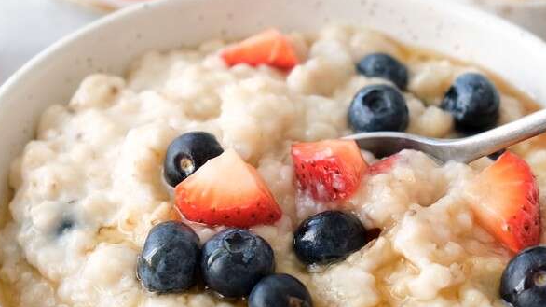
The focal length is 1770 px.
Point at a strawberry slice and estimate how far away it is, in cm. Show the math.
Pixel: (507, 202)
Edge pixels: (495, 161), (521, 249)
Size in the image = sqrt((521 - 495)**2 + (249 - 161)**2) = 92 px
Physical size ~ 1.9 cm
Distance = focal length * physical size / size in the image = 1770 * 1.9 / 92 = 36.6 cm
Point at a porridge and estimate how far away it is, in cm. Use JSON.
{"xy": [300, 232], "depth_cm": 36.4}
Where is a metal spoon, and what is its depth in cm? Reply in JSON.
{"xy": [527, 124], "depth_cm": 37.5}
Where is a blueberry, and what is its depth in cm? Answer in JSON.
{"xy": [545, 286], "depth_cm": 34.7}
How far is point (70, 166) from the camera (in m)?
0.39
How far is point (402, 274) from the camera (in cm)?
35.9
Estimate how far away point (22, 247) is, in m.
0.38
